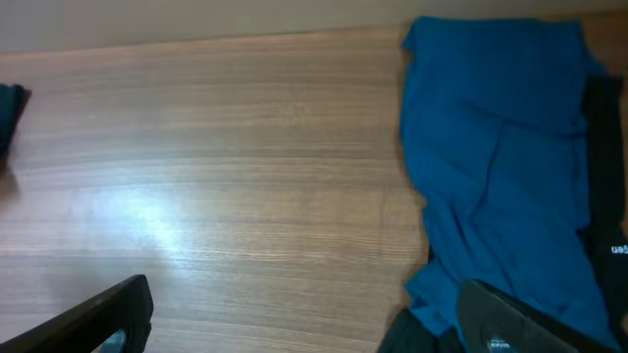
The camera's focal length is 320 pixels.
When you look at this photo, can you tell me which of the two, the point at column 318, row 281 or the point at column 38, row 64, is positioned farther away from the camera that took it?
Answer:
the point at column 38, row 64
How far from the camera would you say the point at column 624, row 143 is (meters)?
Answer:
approximately 0.421 m
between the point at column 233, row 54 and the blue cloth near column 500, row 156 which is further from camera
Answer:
the point at column 233, row 54
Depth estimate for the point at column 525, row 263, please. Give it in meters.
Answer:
approximately 0.365 m
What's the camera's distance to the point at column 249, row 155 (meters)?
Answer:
approximately 0.488 m
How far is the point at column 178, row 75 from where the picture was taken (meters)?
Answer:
approximately 0.553 m
